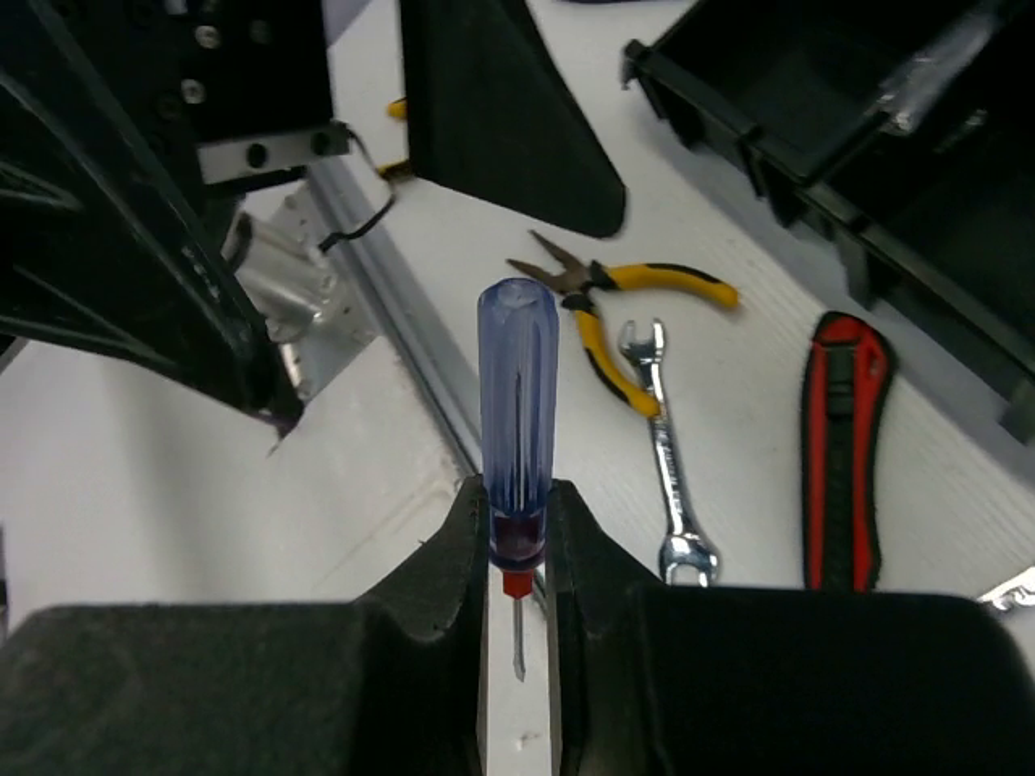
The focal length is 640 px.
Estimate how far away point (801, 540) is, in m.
0.299
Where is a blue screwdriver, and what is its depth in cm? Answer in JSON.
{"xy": [515, 307], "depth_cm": 11.1}
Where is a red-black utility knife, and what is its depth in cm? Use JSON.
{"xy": [853, 362], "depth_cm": 29.6}
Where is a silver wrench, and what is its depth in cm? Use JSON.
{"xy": [684, 548], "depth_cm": 32.5}
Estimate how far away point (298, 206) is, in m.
0.562
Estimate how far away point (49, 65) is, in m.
0.087
